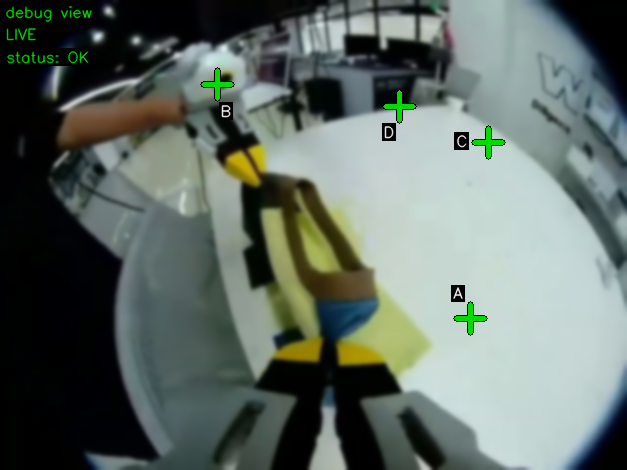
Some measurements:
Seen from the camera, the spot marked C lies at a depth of 0.55 meters.
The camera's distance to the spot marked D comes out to 1.91 meters.
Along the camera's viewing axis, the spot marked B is 0.15 meters out.
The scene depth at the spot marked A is 0.25 meters.
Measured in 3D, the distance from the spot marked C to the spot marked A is 0.72 meters.
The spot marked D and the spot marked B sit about 2.48 meters from each other.
